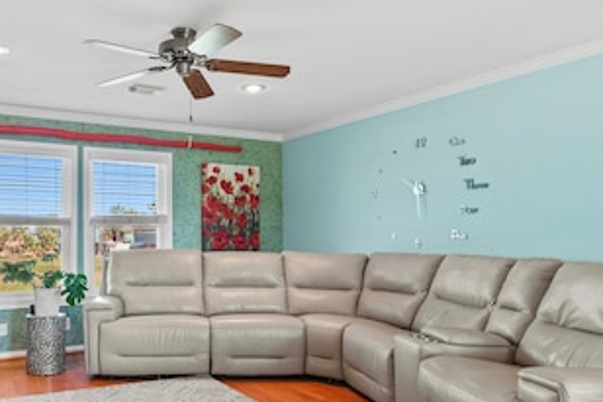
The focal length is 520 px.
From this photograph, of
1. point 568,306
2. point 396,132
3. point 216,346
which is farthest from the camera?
point 396,132

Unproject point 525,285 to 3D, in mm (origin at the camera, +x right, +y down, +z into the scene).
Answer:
(1289, 526, 3528)

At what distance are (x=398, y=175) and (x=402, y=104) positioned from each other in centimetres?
62

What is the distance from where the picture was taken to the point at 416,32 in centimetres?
348

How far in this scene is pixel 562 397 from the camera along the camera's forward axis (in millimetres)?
2223

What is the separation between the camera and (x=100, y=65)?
3571mm

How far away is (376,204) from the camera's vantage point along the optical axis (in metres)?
5.27

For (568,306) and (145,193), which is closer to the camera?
(568,306)

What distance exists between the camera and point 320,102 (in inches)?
199

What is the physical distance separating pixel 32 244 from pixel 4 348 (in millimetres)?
1008

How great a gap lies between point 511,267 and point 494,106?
4.26 ft

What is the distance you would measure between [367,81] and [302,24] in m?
1.37

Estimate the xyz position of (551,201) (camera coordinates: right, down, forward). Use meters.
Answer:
(1.61, 0.02, 4.03)

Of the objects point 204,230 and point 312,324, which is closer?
point 312,324

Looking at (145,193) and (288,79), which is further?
(145,193)

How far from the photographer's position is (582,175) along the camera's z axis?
3904mm

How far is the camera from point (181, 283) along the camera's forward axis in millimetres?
4583

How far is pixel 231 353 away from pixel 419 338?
1.52 meters

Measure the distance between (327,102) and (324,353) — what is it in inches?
89.2

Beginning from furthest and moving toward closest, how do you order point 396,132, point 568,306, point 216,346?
point 396,132 → point 216,346 → point 568,306

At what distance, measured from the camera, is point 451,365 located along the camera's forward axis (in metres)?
2.96

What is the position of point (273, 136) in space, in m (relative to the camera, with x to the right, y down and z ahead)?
(-0.39, -0.76, 6.39)

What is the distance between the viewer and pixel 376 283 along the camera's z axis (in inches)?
183
